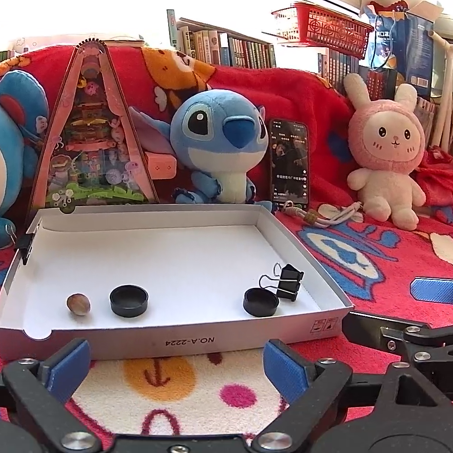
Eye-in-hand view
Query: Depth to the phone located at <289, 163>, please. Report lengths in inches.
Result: Approximately 21.4 in.
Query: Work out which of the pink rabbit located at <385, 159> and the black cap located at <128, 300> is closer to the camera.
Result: The black cap.
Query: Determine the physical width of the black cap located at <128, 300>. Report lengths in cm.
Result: Around 3.3 cm, I'd say.
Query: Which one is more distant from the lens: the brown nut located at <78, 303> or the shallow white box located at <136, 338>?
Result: That's the brown nut.
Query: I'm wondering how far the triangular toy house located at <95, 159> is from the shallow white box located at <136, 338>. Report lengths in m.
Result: About 0.255 m, straight-line.
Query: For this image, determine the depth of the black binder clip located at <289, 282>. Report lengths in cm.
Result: About 31.5 cm from the camera.
